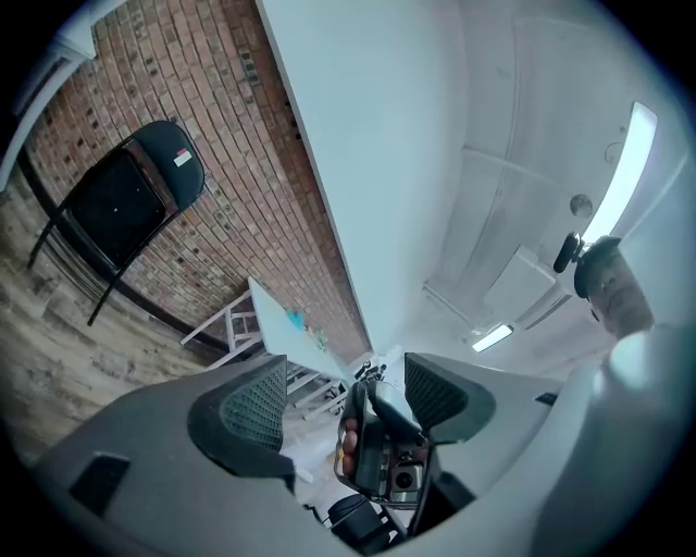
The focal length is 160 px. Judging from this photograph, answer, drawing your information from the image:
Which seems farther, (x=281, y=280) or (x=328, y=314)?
(x=328, y=314)

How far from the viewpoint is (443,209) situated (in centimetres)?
171.2

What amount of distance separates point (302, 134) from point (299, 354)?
124.9cm

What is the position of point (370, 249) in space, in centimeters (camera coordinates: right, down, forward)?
(19.3, -21.9, 138.6)

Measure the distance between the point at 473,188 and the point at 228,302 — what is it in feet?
8.518

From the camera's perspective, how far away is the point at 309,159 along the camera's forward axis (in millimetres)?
763

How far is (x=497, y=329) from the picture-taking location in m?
1.923

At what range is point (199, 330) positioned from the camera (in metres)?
0.852

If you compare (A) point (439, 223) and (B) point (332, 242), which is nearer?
(B) point (332, 242)

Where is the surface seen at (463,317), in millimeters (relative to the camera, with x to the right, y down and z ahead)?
(1975, 715, 2422)

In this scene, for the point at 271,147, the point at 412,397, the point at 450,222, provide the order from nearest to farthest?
the point at 412,397 → the point at 271,147 → the point at 450,222

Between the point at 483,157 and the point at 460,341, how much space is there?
3.392 metres

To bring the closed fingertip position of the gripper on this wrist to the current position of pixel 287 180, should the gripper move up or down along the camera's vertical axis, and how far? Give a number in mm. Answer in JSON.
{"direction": "up", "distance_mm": 590}

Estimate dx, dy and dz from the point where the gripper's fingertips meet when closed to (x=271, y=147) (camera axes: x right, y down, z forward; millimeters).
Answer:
(-396, -705, 560)

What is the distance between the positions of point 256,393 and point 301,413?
8.093 ft

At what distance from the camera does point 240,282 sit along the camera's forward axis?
39.52 inches

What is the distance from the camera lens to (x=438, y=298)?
2.752m

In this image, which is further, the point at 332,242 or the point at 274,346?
the point at 332,242

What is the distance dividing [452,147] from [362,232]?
1.259 metres

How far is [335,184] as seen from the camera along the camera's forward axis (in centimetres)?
86.5

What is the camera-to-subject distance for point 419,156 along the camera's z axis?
105.6cm

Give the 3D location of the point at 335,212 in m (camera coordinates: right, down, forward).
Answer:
(-0.075, -0.388, 0.981)

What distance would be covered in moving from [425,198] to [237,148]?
1.525 m

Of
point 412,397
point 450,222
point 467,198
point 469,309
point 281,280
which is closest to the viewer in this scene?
point 412,397

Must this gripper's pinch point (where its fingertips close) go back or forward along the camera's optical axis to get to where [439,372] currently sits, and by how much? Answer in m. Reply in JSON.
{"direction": "back", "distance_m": 0.049}

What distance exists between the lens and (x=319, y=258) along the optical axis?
4.264 ft

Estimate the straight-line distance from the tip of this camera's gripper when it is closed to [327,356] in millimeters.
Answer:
1905
